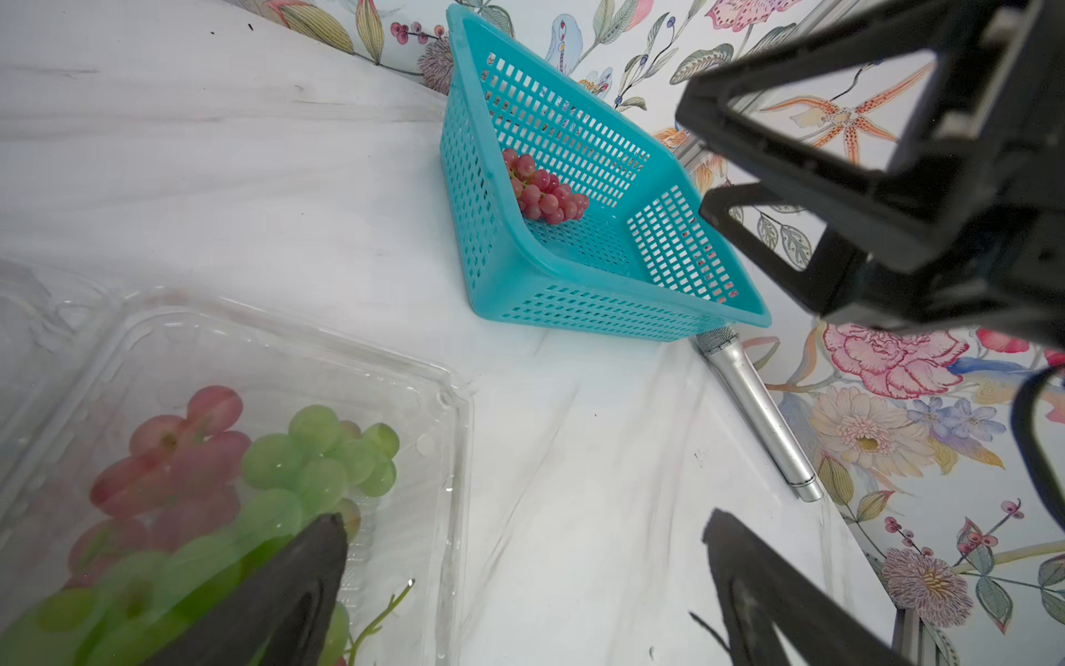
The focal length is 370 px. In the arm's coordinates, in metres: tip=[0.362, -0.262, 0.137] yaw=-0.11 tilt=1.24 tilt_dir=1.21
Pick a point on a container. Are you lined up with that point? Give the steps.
Container: pixel (172, 341)
Where the gripper would land if it went straight down: (373, 588)
Error right in the image ≈ -0.117 m
Error up in the image ≈ 0.085 m
Image right, in the arm's axes = (cos(yaw), sin(yaw)) = (cos(-0.11), sin(-0.11)) = (0.994, -0.110)
Image up, in the arm's axes = (-sin(yaw), cos(yaw)) = (0.110, 0.994)
Move = error right × image right + error up × image up = -0.117 × (0.994, -0.110) + 0.085 × (0.110, 0.994) = (-0.107, 0.097) m
Target = tip + move = (0.362, -0.262) + (-0.107, 0.097) = (0.255, -0.165) m
Length of the move = √((-0.107)² + 0.097²) = 0.144 m
Lined up (within 0.02 m)? 0.144 ≥ 0.02, so no
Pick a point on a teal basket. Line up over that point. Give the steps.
Teal basket: pixel (597, 281)
Where the gripper would land if it went straight down: (373, 588)
Error right in the image ≈ 0.062 m
Error up in the image ≈ 0.137 m
Image right, in the arm's axes = (cos(yaw), sin(yaw)) = (cos(-0.11), sin(-0.11)) = (0.994, -0.110)
Image up, in the arm's axes = (-sin(yaw), cos(yaw)) = (0.110, 0.994)
Move = error right × image right + error up × image up = 0.062 × (0.994, -0.110) + 0.137 × (0.110, 0.994) = (0.077, 0.129) m
Target = tip + move = (0.362, -0.262) + (0.077, 0.129) = (0.439, -0.133) m
Length of the move = √(0.077² + 0.129²) = 0.150 m
Lined up before the move (within 0.02 m)? 0.150 ≥ 0.02, so no
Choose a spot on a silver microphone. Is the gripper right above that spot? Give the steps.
Silver microphone: pixel (719, 345)
Where the gripper would land if it went straight down: (373, 588)
Error right in the image ≈ 0.357 m
Error up in the image ≈ 0.258 m
Image right, in the arm's axes = (cos(yaw), sin(yaw)) = (cos(-0.11), sin(-0.11)) = (0.994, -0.110)
Image up, in the arm's axes = (-sin(yaw), cos(yaw)) = (0.110, 0.994)
Move = error right × image right + error up × image up = 0.357 × (0.994, -0.110) + 0.258 × (0.110, 0.994) = (0.383, 0.217) m
Target = tip + move = (0.362, -0.262) + (0.383, 0.217) = (0.745, -0.045) m
Length of the move = √(0.383² + 0.217²) = 0.440 m
Lined up (within 0.02 m)? 0.440 ≥ 0.02, so no
